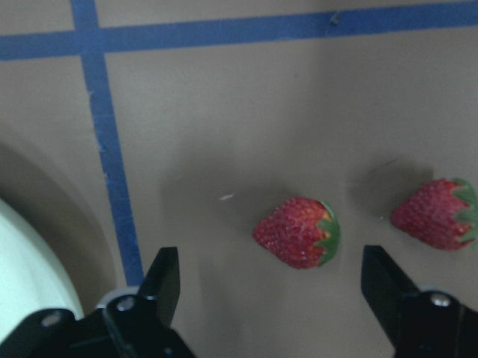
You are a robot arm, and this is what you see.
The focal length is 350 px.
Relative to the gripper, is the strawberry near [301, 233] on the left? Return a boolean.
false
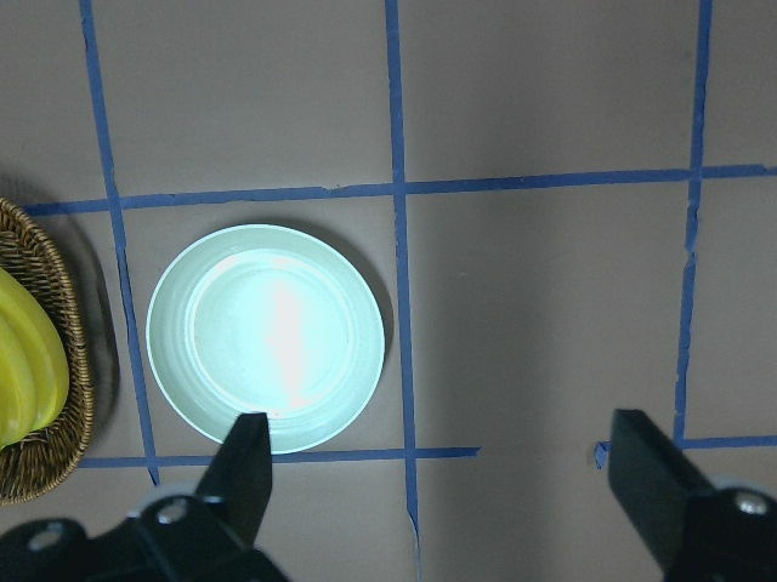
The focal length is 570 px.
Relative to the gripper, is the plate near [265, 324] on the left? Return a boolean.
true
